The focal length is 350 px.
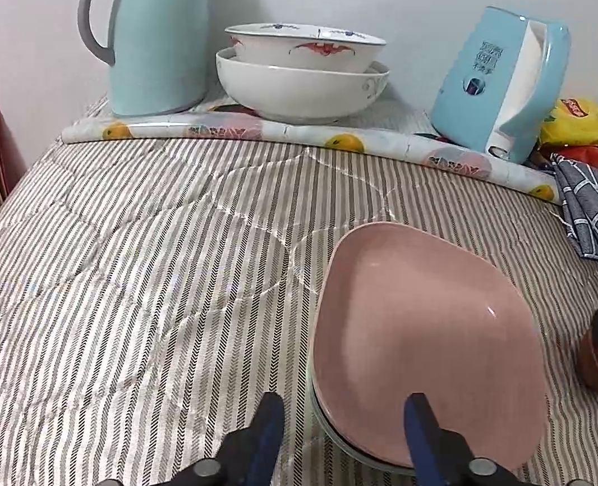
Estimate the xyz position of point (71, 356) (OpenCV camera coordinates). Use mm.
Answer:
(-149, 62, 178)

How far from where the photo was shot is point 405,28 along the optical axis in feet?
1.356

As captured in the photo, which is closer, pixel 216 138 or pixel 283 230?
pixel 283 230

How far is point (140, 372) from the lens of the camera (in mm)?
177

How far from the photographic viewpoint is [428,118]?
460 mm

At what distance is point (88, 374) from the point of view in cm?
17.3

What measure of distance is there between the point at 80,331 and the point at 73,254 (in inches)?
2.95

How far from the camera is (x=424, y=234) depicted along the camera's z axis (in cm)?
20.5

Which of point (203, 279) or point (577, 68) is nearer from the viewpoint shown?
point (203, 279)

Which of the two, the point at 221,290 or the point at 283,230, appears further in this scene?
the point at 283,230

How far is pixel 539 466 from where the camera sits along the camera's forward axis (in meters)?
0.144

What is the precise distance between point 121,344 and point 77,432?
6.2 centimetres

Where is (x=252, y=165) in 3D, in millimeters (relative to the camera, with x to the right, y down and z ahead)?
(-45, -74, 321)

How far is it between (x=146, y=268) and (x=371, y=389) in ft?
0.562

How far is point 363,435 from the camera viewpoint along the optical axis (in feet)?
0.408

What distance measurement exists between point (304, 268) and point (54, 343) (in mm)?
184

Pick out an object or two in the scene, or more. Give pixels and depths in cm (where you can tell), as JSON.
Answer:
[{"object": "pink squarish plate", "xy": [423, 340], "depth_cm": 17.8}, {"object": "thermos jug", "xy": [159, 26]}, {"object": "pale green plate", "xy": [375, 463]}, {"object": "kettle", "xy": [501, 76], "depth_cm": 31.3}]

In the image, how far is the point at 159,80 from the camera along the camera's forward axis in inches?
13.74
